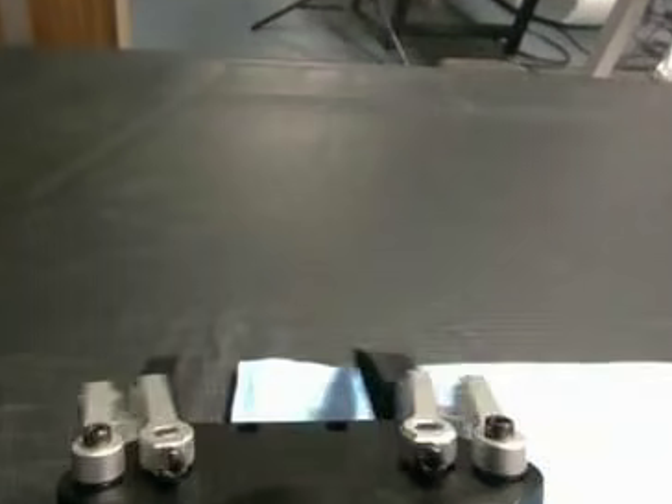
### Tell me the distance between the camera and the point at 255,384.
a: 12.1 cm b: 6.6 cm c: 3.6 cm d: 22.3 cm
d

### Nearer to camera: the point at 285,12, or the point at 359,314?
a: the point at 285,12 b: the point at 359,314
b

### How far from the camera would you say the point at 281,168 is?
a: 16.8 cm b: 62.1 cm c: 119.6 cm d: 32.3 cm
d

